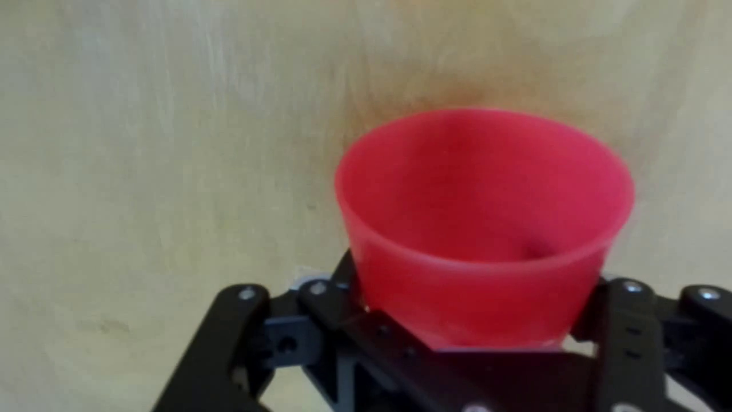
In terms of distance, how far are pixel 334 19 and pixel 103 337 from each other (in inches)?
8.03

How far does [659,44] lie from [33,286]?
28.1 centimetres

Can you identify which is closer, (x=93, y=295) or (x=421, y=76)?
(x=421, y=76)

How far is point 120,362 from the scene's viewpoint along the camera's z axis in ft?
0.761

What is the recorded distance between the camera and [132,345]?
22.3 centimetres

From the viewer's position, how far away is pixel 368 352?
0.282ft

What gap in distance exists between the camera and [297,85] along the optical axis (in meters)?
0.143

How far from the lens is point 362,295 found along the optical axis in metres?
0.125

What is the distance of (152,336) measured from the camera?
218 mm

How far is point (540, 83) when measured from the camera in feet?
0.438

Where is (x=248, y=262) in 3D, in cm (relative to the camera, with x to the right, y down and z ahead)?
(-5.3, 2.4, 18.5)

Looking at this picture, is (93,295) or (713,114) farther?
(93,295)

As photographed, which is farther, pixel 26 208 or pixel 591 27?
pixel 26 208

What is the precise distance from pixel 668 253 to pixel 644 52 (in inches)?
3.13

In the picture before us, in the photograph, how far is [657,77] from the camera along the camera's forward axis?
0.129 m

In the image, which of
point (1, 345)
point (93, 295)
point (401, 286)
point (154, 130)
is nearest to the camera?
point (401, 286)

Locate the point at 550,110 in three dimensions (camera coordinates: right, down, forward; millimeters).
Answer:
(59, -32, 138)

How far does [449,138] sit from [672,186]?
0.080 m

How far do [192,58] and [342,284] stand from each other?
0.302 feet

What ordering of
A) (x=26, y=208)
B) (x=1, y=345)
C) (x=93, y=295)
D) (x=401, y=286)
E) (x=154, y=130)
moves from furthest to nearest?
1. (x=1, y=345)
2. (x=93, y=295)
3. (x=26, y=208)
4. (x=154, y=130)
5. (x=401, y=286)

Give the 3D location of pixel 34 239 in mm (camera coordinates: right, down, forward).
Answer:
(-154, 15, 193)

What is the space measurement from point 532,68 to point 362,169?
0.062 meters

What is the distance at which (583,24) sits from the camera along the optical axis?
0.124m
